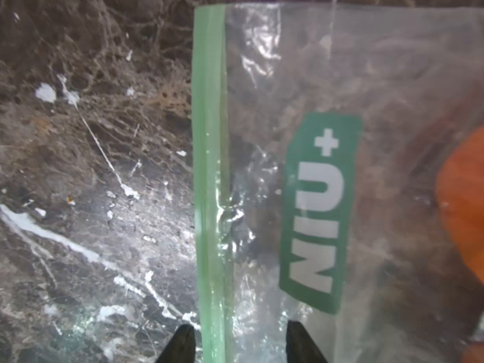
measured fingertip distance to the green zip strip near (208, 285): 4.0 cm
